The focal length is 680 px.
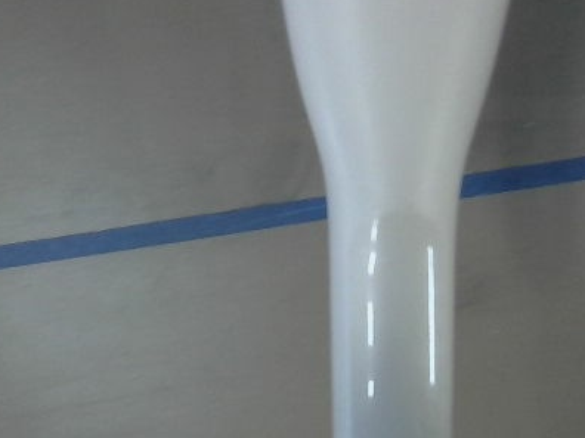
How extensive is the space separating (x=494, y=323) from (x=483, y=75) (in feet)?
0.653

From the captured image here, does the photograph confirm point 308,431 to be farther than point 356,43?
Yes

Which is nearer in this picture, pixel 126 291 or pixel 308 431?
pixel 126 291

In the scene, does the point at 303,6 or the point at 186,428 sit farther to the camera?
the point at 186,428

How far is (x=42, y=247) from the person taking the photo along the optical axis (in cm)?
28.4

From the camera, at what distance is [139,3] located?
0.254 metres

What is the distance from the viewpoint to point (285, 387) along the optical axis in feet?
1.011

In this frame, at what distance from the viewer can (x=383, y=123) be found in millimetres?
117

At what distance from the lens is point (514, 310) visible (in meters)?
0.296

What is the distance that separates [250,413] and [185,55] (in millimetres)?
160

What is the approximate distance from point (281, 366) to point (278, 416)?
0.027m

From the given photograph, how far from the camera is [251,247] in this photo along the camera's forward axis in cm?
28.5

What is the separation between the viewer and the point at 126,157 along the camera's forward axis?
0.894ft

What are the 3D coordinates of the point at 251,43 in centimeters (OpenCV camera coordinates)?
(-1.5, -6.5, 25.9)

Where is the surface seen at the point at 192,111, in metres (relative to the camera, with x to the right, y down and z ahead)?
(-0.038, -0.041, 0.267)

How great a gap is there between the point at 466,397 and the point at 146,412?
14.7cm

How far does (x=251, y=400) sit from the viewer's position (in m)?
0.310

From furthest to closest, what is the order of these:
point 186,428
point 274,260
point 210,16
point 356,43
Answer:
point 186,428 > point 274,260 > point 210,16 > point 356,43

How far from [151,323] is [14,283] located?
0.058m

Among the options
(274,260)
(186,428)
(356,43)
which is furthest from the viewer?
(186,428)

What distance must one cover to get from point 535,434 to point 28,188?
25.3 cm

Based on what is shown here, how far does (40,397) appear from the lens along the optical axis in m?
0.308

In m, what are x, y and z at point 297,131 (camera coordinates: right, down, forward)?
(0.002, -0.034, 0.270)
